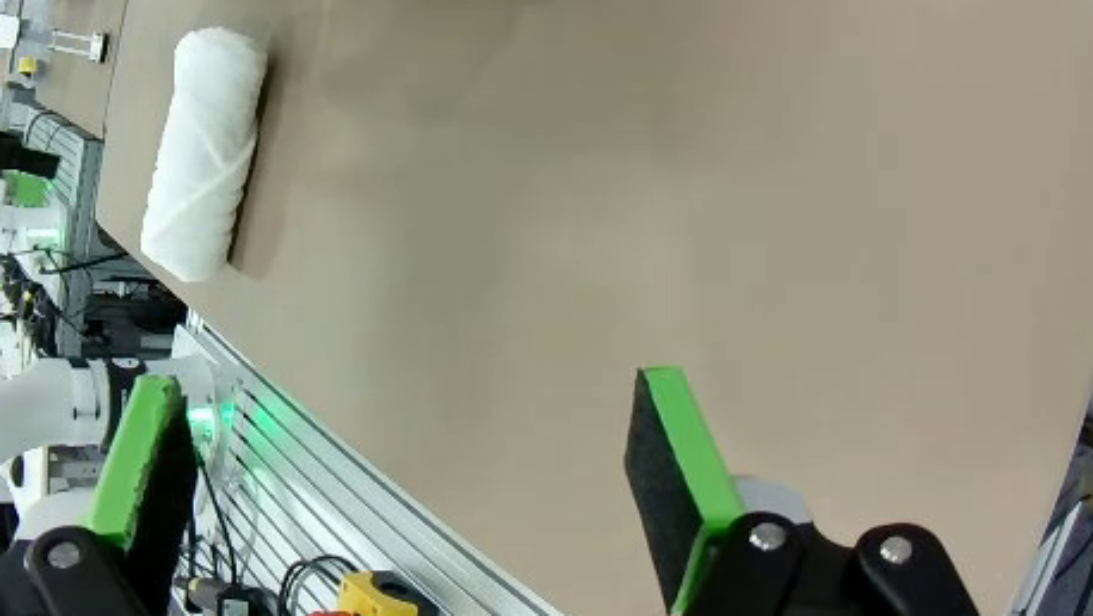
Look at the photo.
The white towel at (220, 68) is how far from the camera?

69.7 centimeters

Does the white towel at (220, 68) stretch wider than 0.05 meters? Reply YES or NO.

YES

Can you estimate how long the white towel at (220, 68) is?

21.8 centimeters

